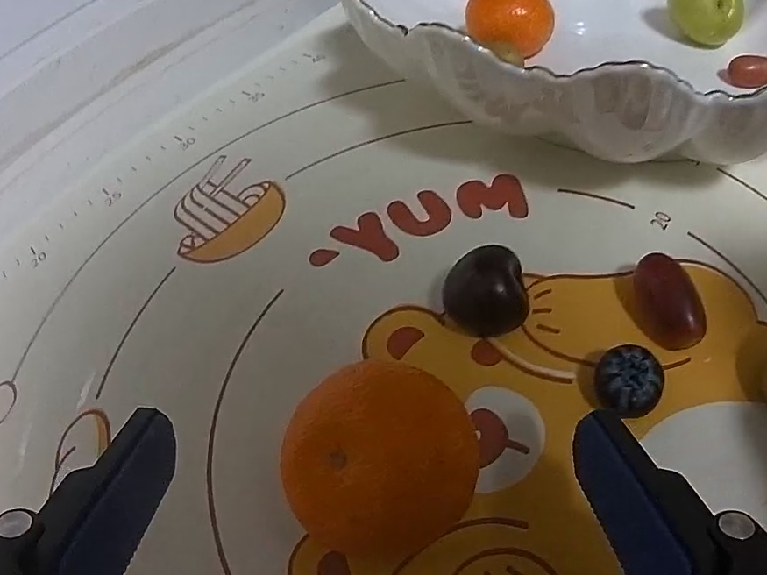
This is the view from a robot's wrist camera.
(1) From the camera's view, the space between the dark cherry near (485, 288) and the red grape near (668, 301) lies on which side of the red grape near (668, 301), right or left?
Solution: left
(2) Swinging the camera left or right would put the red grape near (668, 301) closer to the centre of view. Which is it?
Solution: right
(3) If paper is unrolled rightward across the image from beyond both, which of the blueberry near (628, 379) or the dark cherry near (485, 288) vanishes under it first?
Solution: the dark cherry
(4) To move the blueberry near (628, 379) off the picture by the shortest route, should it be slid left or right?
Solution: right
